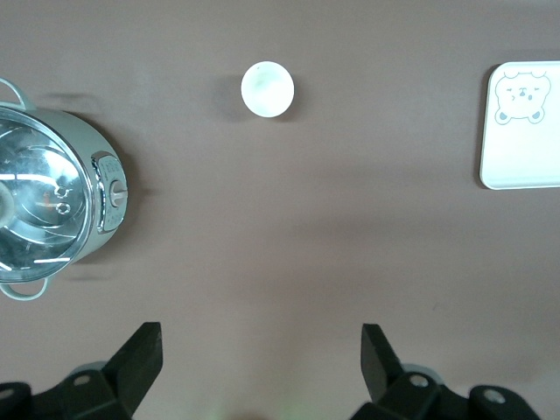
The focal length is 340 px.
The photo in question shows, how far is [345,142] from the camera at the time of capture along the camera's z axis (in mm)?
595

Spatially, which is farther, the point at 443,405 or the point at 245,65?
the point at 245,65

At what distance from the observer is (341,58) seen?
0.57 metres

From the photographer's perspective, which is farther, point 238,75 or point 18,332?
point 18,332

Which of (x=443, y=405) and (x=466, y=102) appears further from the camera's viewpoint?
(x=466, y=102)

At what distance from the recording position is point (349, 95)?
22.80 inches

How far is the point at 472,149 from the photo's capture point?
0.61 m

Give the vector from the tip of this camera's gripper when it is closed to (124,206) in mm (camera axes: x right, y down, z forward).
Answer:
(-240, -73, 370)

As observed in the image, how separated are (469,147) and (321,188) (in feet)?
0.92

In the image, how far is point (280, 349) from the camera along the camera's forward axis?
67.2 cm

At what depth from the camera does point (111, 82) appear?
21.56 inches

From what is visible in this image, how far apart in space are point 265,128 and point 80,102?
0.31 metres

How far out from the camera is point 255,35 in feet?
1.80

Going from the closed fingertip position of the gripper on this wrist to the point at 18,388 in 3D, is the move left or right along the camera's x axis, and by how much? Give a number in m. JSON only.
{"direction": "left", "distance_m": 0.069}

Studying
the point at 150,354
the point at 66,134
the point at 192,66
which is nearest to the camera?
the point at 150,354

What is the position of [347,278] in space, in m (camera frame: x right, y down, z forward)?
(0.124, 0.124, 0.650)

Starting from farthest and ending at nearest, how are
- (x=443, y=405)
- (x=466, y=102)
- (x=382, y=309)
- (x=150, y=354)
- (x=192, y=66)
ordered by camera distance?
(x=382, y=309)
(x=466, y=102)
(x=192, y=66)
(x=150, y=354)
(x=443, y=405)

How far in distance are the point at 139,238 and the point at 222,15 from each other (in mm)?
401

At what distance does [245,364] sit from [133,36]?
62.2cm

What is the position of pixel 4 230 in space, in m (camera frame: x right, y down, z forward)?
(-0.433, 0.026, 0.524)

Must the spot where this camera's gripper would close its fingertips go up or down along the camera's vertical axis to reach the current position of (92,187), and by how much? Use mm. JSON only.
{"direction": "up", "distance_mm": 98}

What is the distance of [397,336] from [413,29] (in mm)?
571

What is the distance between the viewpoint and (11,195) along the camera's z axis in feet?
1.69

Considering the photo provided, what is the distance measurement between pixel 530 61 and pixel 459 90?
0.428 ft

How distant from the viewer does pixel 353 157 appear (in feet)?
1.97

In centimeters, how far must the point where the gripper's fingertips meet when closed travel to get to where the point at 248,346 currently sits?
54.3

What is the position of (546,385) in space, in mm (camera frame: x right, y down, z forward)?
(576, 375, 737)
